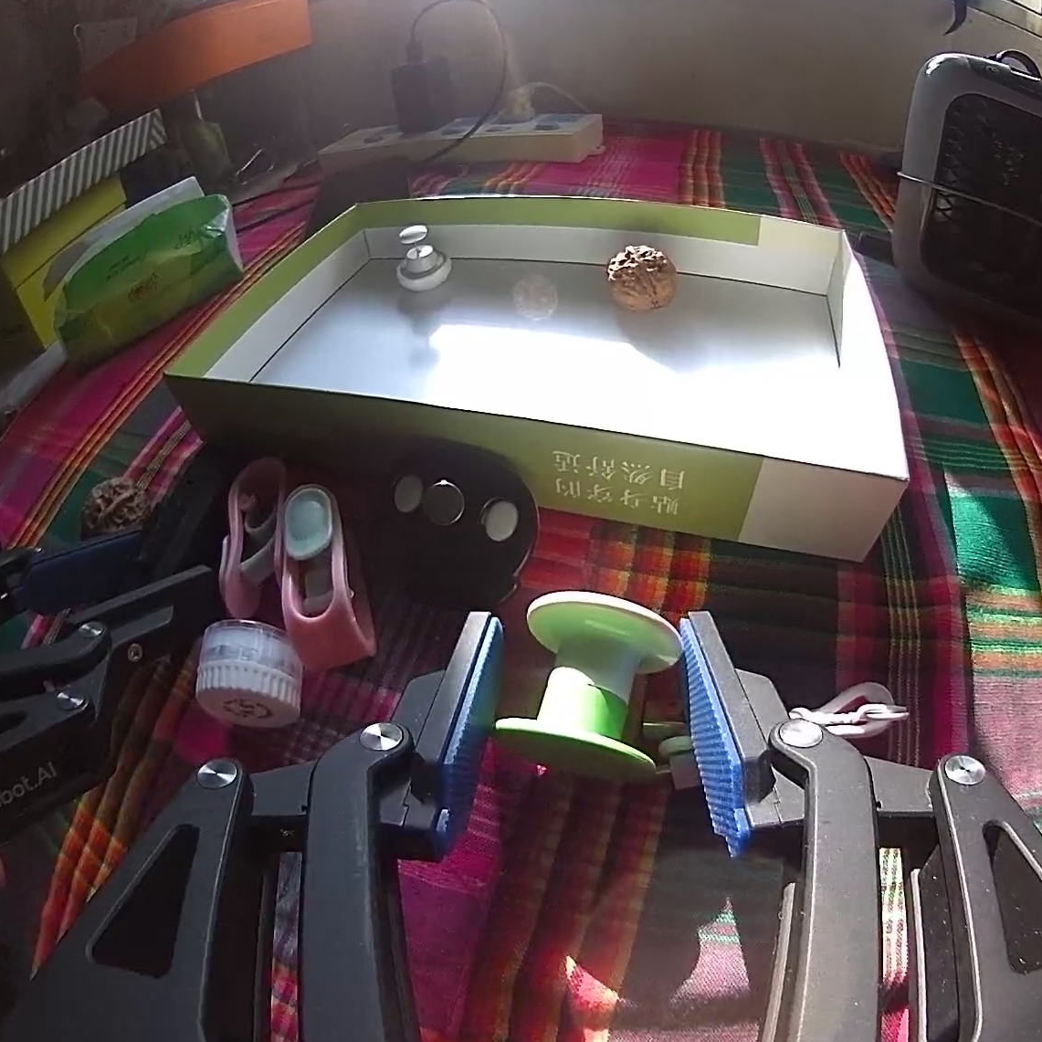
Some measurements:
Input: Would a camera move just long enough to touch the walnut located at 640,272 be too short to touch the white cap located at 249,672?
Output: no
Input: Which edge of the image, left or right, should be trimmed inward to remove the green plastic spool located at 605,643 while keeping the white cap located at 249,672?
Output: right
Input: Turn the photo upside down with a half-turn. Is the walnut located at 640,272 then to the left or right of the white cap located at 249,672?
Output: left
Input: In a NumPy image array indexed as img[row, col] with row 0 at the top, is the row index of the walnut located at 640,272 smaller than that of the white cap located at 249,672?
Output: yes
